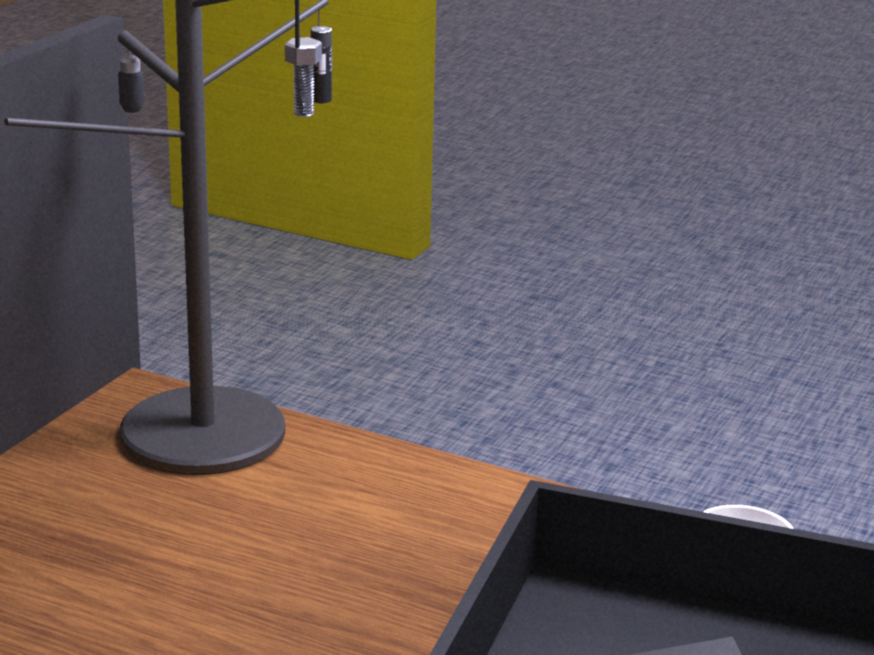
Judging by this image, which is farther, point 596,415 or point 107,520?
point 596,415

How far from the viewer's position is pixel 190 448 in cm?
161.1

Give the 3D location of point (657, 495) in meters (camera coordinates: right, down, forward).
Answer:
(0.347, 0.264, 2.890)

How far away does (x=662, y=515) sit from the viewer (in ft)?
4.652

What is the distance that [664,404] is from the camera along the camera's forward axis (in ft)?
10.395

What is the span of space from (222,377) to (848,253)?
1.377m

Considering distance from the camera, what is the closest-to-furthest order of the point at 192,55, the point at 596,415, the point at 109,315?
the point at 192,55 < the point at 109,315 < the point at 596,415

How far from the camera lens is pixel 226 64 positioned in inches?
60.45

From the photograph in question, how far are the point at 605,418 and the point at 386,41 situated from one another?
0.904 m

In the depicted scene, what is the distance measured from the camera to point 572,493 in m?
1.437

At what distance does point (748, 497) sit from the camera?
2.891 m

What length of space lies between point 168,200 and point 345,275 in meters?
0.549

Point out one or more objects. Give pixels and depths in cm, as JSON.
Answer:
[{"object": "battery", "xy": [322, 66], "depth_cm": 159.7}, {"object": "plug", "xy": [130, 85], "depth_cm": 157.1}]

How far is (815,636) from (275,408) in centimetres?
54.5

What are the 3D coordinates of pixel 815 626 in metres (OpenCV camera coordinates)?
(0.290, 0.229, 1.406)

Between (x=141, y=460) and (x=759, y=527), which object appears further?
(x=141, y=460)

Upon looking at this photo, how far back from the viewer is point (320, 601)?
1426mm

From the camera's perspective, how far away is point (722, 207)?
400.8 centimetres
